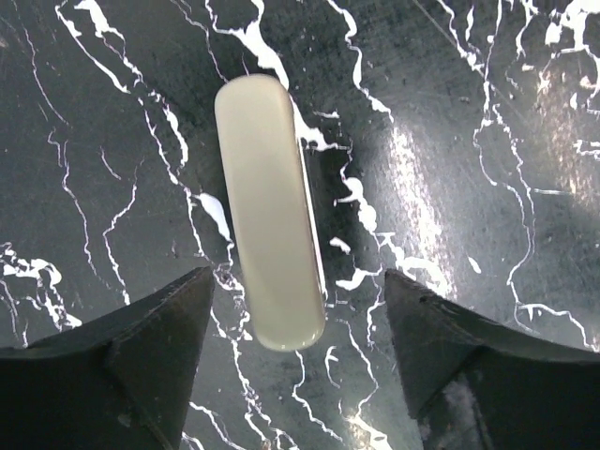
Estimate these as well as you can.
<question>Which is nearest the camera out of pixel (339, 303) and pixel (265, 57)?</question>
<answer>pixel (265, 57)</answer>
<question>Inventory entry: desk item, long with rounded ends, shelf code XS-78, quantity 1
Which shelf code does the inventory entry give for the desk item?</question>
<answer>The shelf code given is XS-78.</answer>
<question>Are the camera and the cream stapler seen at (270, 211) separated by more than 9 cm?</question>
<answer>yes</answer>
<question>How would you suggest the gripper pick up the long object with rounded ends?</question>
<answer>Gently, across its narrow sides</answer>
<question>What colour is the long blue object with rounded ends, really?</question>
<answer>Cream</answer>
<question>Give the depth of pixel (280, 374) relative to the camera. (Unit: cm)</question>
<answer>20.9</answer>
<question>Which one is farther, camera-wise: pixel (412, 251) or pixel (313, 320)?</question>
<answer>pixel (412, 251)</answer>
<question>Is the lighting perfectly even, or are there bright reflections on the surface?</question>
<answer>Bright reflections on the right</answer>
